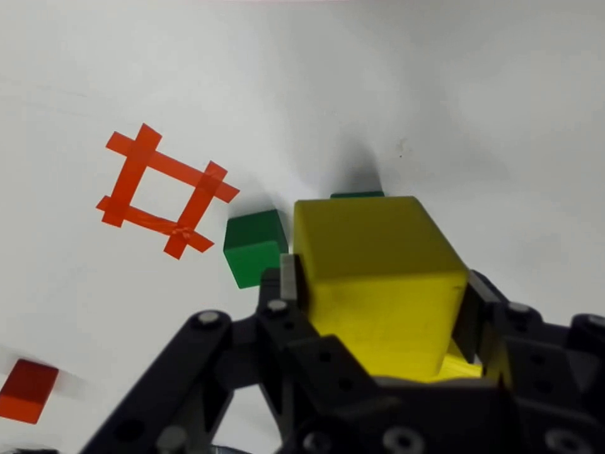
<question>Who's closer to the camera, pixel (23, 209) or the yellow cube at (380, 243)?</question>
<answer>Should be the yellow cube at (380, 243).</answer>
